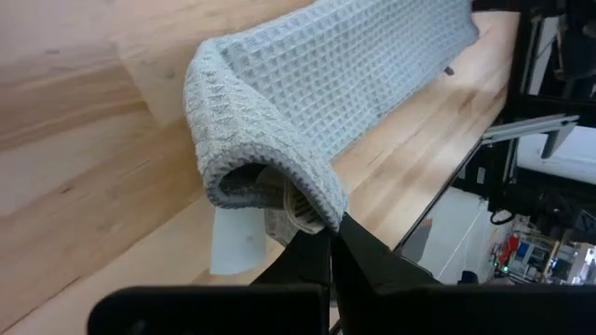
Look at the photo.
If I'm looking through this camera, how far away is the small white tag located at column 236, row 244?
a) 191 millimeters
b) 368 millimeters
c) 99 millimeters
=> a) 191 millimeters
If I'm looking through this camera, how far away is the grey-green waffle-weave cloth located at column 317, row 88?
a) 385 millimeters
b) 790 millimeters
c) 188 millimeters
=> c) 188 millimeters
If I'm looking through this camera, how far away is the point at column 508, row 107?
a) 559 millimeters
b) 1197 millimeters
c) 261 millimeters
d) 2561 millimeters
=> a) 559 millimeters
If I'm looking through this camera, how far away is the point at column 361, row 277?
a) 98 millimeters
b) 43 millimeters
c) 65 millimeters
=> c) 65 millimeters
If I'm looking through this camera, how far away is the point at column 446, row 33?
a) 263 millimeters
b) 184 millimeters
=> a) 263 millimeters
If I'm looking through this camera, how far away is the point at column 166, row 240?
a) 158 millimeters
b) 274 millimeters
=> a) 158 millimeters
